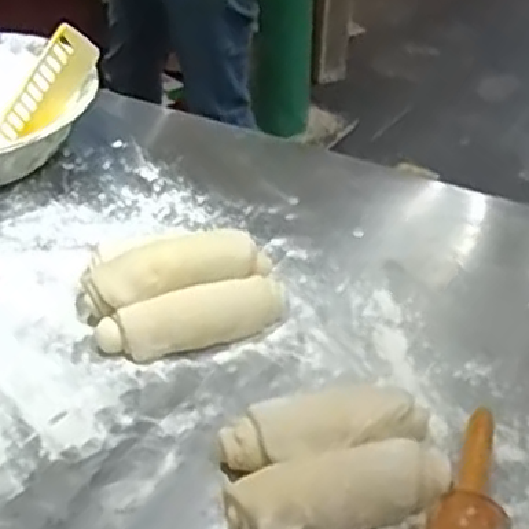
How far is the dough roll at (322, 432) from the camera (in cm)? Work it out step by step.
Edges: (219, 453), (427, 412)
Physical size ≈ 15.1 cm
Size in the image = √((427 - 219)² + (453 - 412)²) = 212 px
Focal length ≈ 890 px
Depth = focal length · physical size / size in the image = 890 · 15.1 / 212 = 63.4 cm
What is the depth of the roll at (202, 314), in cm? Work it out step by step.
Edges: (94, 341), (286, 297)
Physical size ≈ 16.4 cm
Size in the image = √((286 - 94)² + (341 - 297)²) = 197 px
Depth = focal length · physical size / size in the image = 890 · 16.4 / 197 = 74.1 cm
